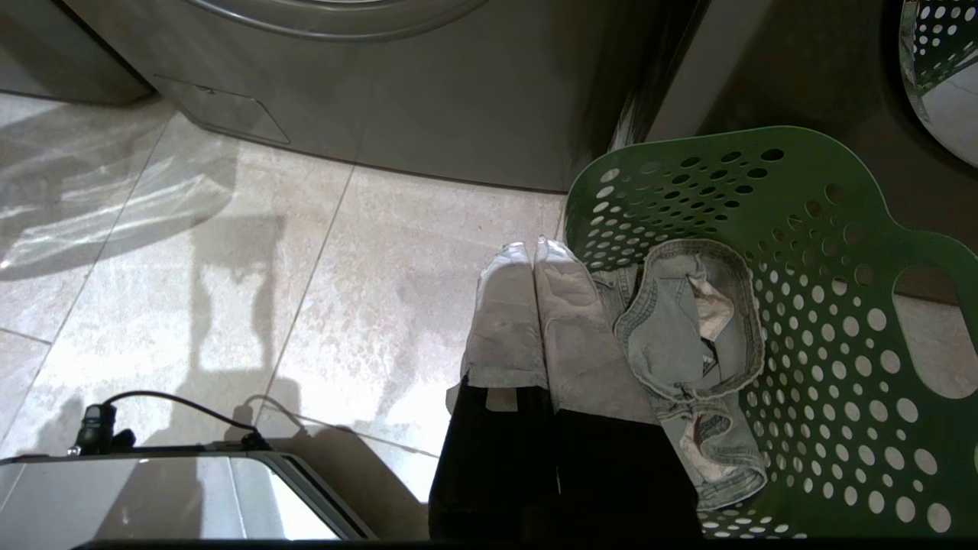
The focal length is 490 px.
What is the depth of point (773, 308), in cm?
55.4
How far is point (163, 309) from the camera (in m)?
0.720
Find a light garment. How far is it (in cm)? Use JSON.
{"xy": [681, 310], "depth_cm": 61.3}
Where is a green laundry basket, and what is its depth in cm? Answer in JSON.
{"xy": [765, 189], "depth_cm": 50.4}
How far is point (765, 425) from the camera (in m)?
0.586
